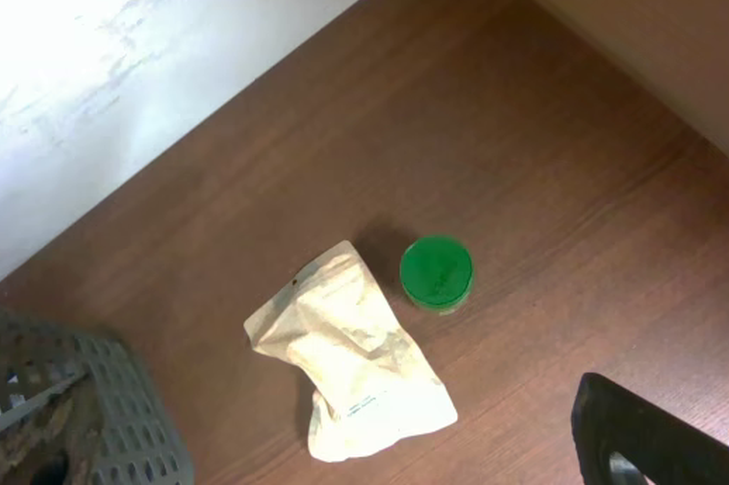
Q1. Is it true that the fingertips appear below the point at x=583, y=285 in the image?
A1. Yes.

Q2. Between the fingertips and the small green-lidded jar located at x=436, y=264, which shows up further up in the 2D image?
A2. In the 2D image, the small green-lidded jar located at x=436, y=264 appears further up.

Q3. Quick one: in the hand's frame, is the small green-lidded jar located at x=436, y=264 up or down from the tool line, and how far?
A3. Go 13.0cm down.

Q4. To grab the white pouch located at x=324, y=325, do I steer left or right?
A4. Easy: left.

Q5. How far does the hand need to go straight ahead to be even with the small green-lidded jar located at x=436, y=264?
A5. Close to 29.4cm.

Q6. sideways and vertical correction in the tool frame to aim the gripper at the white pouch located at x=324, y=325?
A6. Go 1.9cm to the left and 21.3cm down.

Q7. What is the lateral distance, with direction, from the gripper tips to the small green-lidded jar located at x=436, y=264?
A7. Something like 8.5cm to the right.

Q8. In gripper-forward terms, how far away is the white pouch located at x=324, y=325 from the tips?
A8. Roughly 31.6cm ahead of the tips.

